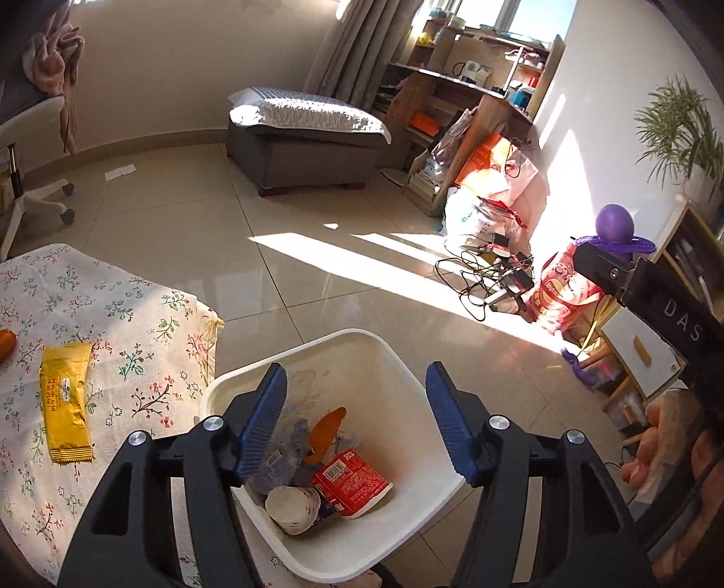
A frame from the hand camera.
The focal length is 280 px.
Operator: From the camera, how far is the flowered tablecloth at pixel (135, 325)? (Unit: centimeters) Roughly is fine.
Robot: The camera is 23 cm from the flowered tablecloth at pixel (135, 325).
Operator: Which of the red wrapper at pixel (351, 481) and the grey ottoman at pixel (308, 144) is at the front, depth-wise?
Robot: The red wrapper is closer.
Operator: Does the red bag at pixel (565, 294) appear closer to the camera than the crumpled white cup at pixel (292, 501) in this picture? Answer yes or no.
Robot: no
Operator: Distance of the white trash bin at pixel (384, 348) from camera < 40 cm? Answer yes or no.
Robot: yes
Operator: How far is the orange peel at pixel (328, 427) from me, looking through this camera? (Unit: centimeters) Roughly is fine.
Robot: Maybe 38 cm.
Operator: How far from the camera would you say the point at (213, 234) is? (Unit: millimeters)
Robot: 768 mm, roughly.
